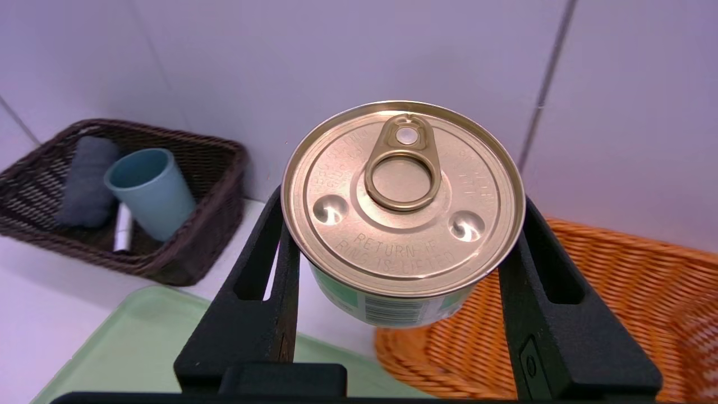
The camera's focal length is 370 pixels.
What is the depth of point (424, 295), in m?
0.087
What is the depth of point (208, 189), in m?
0.531
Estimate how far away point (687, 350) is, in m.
0.334
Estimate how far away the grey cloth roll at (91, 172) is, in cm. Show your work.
Physical span ≈ 12.7 cm
Edge pixels: (82, 227), (98, 137)
Apparent span = √((98 − 82)² + (227 − 137)²) = 91 px
Distance = focal length × physical span ÷ apparent span = 370 × 12.7 ÷ 91 = 51.6 cm
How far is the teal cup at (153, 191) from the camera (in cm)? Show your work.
Physical span ≈ 7.4 cm
Edge pixels: (130, 211), (179, 169)
Apparent span = √((179 − 130)² + (211 − 169)²) = 65 px
Distance = focal length × physical span ÷ apparent span = 370 × 7.4 ÷ 65 = 42.1 cm
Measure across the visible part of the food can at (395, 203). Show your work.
Physical span ≈ 6.6 cm
Edge pixels: (312, 129), (480, 279)
Apparent span = √((480 − 312)² + (279 − 129)²) = 225 px
